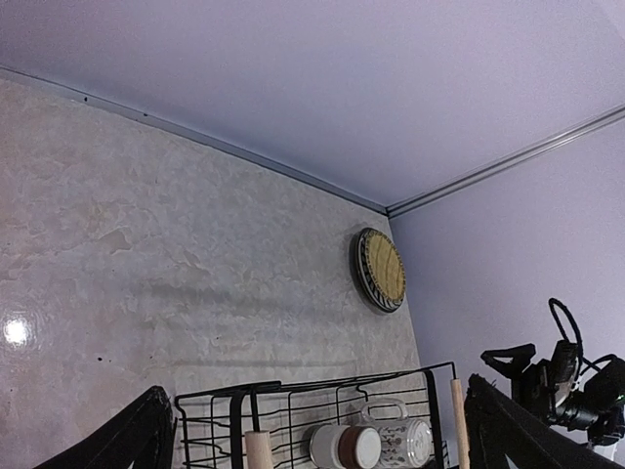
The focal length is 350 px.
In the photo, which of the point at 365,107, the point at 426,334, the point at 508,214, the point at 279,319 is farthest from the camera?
the point at 426,334

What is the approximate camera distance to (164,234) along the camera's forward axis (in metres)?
0.431

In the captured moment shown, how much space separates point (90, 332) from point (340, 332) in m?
0.455

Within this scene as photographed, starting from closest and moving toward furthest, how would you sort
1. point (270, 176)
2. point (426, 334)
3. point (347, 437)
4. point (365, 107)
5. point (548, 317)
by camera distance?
point (347, 437) → point (365, 107) → point (270, 176) → point (548, 317) → point (426, 334)

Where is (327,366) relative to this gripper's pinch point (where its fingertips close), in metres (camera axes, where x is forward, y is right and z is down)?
(0.495, 0.024, 0.185)

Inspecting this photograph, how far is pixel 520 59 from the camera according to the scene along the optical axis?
19.05 inches

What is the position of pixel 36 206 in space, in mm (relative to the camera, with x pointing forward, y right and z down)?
(300, -311, -32)

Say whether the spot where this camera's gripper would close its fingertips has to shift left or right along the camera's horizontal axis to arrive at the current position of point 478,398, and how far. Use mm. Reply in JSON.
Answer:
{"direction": "right", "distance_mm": 46}

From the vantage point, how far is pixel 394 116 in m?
0.622

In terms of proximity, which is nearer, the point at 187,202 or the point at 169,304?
the point at 169,304

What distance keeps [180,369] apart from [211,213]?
0.235m

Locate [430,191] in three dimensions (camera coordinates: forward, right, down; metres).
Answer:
(0.993, 0.351, -0.133)

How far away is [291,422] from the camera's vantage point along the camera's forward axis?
477 millimetres

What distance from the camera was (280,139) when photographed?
0.633 meters

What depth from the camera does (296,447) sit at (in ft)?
1.509

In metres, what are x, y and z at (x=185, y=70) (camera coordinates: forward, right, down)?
(0.426, -0.181, -0.231)

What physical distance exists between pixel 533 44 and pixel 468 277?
0.643 metres

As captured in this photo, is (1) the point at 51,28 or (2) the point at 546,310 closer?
(1) the point at 51,28

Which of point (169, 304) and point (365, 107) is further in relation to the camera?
point (365, 107)

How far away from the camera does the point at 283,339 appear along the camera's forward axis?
1.746 ft

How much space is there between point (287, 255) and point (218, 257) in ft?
0.501

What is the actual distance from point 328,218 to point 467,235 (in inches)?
17.49

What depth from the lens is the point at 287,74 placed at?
0.479 meters

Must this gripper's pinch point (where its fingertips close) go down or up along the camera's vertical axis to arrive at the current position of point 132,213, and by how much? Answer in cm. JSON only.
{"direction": "up", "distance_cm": 7.9}

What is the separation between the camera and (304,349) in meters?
0.559

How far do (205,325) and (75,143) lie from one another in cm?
29.6

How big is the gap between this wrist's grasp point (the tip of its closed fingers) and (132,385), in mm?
330
